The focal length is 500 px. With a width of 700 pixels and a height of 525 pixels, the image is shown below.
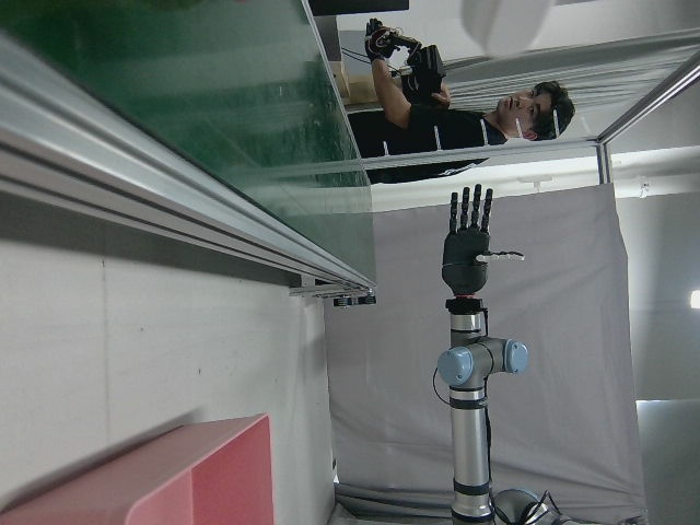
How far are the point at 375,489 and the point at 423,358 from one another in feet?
1.49

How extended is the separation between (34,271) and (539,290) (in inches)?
56.78

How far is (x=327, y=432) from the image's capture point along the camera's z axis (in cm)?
155.9

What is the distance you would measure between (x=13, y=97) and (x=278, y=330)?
0.98 m

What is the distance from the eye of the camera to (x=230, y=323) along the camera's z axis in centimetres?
80.2

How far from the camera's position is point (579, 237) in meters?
1.56

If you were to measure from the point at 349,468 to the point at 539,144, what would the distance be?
1.21 metres

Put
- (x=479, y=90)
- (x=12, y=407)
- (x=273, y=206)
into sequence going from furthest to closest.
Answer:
1. (x=479, y=90)
2. (x=12, y=407)
3. (x=273, y=206)

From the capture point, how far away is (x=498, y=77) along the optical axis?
261.0 cm

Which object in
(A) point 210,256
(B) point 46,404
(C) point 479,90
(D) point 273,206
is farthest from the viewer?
(C) point 479,90

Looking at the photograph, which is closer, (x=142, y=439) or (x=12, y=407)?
(x=12, y=407)

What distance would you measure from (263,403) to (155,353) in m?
0.41

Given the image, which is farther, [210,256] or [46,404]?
[210,256]

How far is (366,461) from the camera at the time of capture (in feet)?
5.37

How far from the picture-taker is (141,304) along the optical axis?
1.789 feet

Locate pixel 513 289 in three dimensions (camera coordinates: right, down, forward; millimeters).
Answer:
(508, 85, 1583)

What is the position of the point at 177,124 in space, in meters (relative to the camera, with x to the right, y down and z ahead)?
(-0.068, -0.054, 0.196)

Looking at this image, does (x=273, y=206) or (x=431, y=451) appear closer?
(x=273, y=206)

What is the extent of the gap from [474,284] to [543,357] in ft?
1.63

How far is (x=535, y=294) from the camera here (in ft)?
5.15

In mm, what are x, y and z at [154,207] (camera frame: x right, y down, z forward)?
(-78, -22, 200)

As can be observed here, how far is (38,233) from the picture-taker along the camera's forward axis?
39.8cm

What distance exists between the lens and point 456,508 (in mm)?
1109
